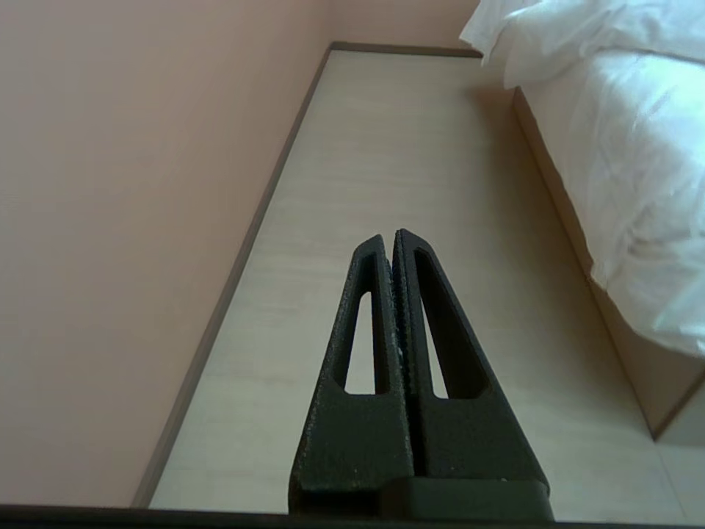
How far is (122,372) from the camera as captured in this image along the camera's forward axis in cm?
63.5

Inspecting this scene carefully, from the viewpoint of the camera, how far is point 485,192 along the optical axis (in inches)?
58.39

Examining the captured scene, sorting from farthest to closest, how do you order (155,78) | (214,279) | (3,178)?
1. (214,279)
2. (155,78)
3. (3,178)

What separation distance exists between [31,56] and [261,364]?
26.37 inches

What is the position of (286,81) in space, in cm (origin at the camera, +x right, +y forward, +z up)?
(-21.3, 153.2, 58.5)

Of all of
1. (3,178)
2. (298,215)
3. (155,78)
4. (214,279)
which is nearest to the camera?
(3,178)

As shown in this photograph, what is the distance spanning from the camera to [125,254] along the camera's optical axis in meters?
0.63

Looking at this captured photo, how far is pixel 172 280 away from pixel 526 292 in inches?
31.64

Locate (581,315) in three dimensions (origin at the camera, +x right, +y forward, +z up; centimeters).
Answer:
(52.6, 109.2, -11.8)

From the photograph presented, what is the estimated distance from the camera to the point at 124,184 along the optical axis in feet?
2.00

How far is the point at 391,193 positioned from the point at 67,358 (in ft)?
3.57

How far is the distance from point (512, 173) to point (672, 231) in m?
1.04

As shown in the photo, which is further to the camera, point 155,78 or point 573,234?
point 573,234

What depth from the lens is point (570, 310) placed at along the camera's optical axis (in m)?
1.10

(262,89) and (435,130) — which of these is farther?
(435,130)

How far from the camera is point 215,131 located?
92.8 cm

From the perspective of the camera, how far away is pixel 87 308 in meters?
0.55

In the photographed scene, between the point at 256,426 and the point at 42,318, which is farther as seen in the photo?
the point at 256,426

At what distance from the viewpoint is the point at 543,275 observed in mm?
1191

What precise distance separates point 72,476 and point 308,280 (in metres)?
0.69

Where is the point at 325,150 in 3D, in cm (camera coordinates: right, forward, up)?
(-9.3, 165.2, 39.1)

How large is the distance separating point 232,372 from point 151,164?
45.0 cm

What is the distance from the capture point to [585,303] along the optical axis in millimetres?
1122
